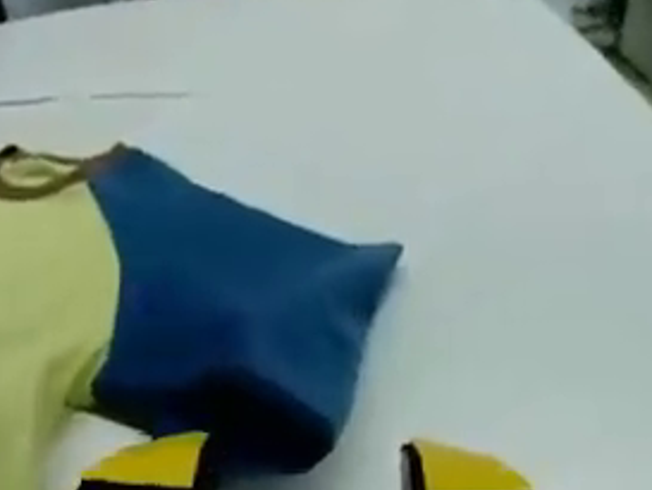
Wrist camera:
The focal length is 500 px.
The offset in depth of the surface at (395, 113) relative to the surface at (471, 343) is 0.174 meters.
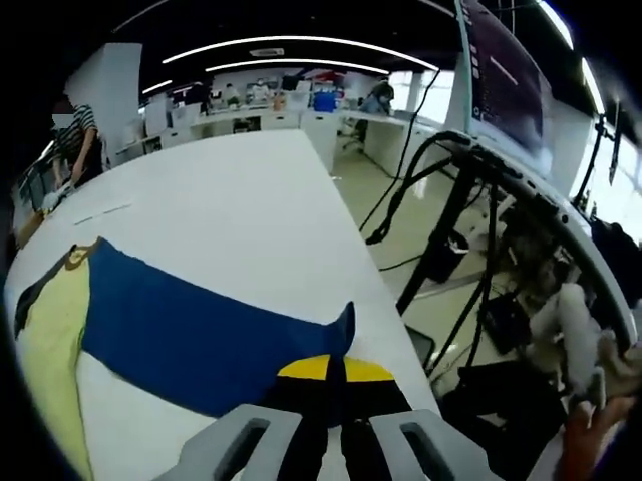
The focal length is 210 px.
The offset in depth of the surface at (421, 202) relative to the surface at (217, 206) is 1.852 meters.
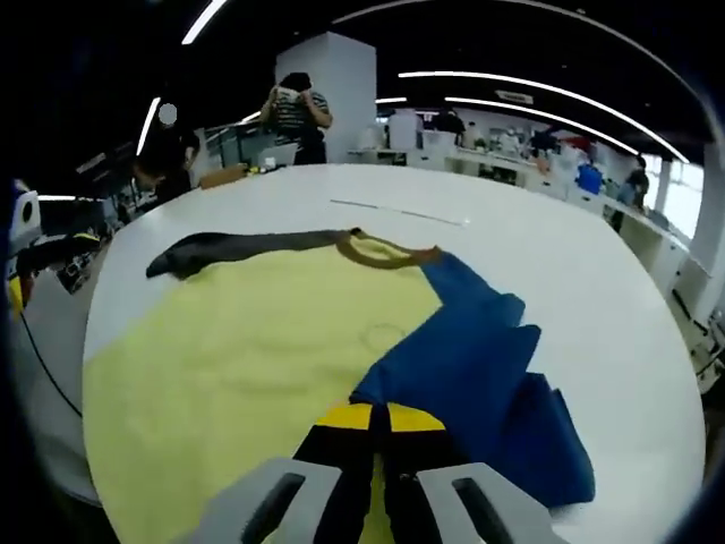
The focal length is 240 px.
The offset in depth of the surface at (326, 255) relative to the surface at (536, 338) is 0.126 meters.
